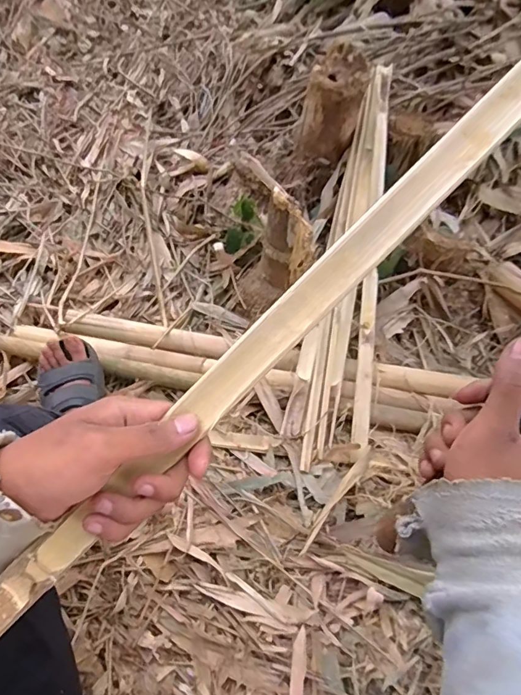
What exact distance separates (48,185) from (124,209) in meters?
0.247

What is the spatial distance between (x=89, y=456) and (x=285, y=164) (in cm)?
109.5

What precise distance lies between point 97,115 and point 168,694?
164.1 cm

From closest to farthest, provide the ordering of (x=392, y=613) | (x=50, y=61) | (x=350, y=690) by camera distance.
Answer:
(x=350, y=690) → (x=392, y=613) → (x=50, y=61)

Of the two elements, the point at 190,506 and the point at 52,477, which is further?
the point at 190,506

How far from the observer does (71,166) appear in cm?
136.4

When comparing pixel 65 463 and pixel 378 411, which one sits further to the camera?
pixel 378 411

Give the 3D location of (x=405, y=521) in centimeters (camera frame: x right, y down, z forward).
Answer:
(9.2, 12.0, 31.2)

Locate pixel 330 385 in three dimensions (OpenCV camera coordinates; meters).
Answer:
(0.115, 0.081, 0.860)

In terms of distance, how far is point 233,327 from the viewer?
1.001m

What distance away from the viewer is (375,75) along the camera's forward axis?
1.198 m

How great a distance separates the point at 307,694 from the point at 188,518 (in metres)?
0.290

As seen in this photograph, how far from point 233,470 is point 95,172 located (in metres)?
0.978

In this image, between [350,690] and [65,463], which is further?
[350,690]

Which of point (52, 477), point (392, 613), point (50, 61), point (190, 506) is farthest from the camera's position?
point (50, 61)

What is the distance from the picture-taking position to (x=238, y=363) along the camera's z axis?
0.288m

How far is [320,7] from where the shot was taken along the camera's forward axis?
5.571ft

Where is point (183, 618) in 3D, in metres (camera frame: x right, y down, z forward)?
(-0.115, 0.396, 0.611)

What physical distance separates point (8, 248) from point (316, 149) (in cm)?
76.5

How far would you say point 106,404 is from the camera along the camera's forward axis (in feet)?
0.854

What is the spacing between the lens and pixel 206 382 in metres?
0.283

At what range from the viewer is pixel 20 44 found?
5.904 ft

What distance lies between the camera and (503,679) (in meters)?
0.235
